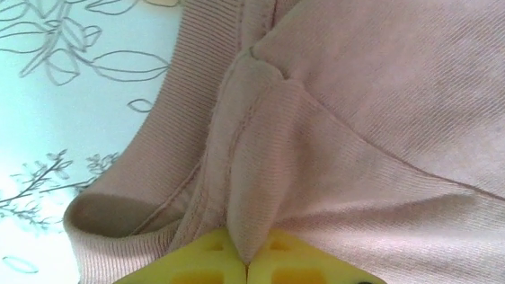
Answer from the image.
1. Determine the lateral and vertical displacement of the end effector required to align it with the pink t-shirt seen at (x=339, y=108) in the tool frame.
To center the pink t-shirt seen at (x=339, y=108) on the tool axis, the gripper moves 24 mm right and 34 mm up.
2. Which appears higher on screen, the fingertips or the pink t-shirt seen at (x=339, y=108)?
The pink t-shirt seen at (x=339, y=108) is higher in the picture.
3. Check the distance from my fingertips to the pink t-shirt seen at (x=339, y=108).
Distance from the claw tips to the pink t-shirt seen at (x=339, y=108) is estimated at 44 mm.
